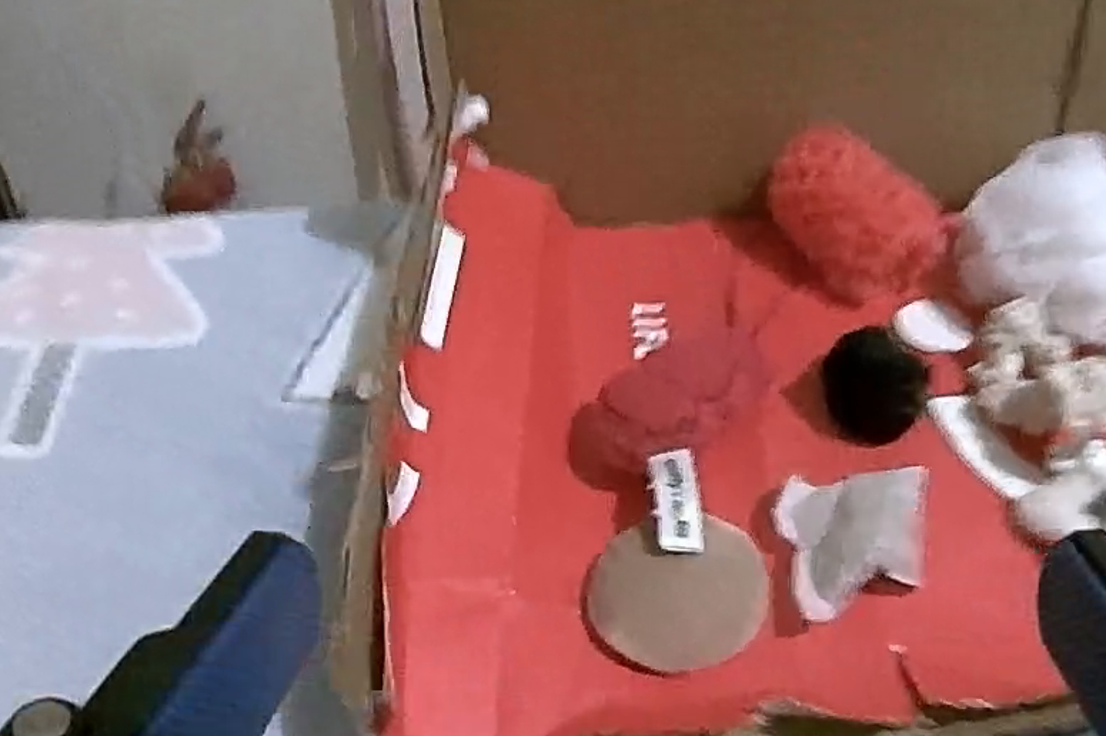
Q: Assess: is the black pompom too wide for a finger spread of 2.1 cm? Format: JSON
A: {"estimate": true}
Q: Relative to the brown disc, is the black pompom on the left or the right in the image? Format: JSON
A: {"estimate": "right"}
Q: If the robot picked up the cardboard box near [645, 80] and set it down at the brown disc, would the object move farther from the camera or closer to the camera? Format: JSON
A: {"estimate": "closer"}
Q: Image-space vertical direction needed to move the brown disc onto the black pompom: up or down? Format: JSON
A: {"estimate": "up"}
Q: The cardboard box near [645, 80] stays where it is. Does the black pompom need to be moved left or right to reach it? Format: JSON
A: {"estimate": "left"}
Q: If the robot picked up the cardboard box near [645, 80], which way would it have to carry it in the image to reach the black pompom, down or up? Format: JSON
A: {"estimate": "down"}
